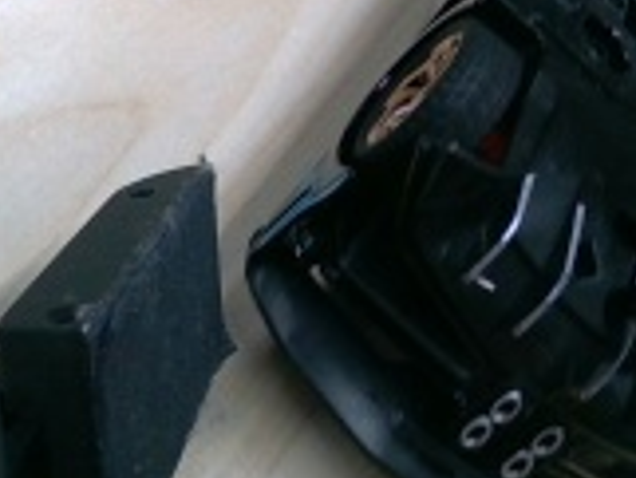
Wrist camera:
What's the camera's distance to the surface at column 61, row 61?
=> around 12.8 cm
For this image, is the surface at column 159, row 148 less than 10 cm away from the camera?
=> nope
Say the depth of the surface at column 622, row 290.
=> around 8.4 cm
